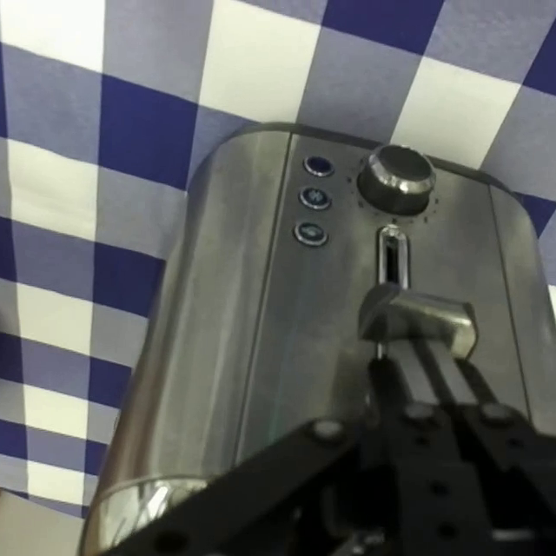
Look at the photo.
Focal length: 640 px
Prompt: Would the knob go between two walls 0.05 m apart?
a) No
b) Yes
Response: b) Yes

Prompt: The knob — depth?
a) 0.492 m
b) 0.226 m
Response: b) 0.226 m

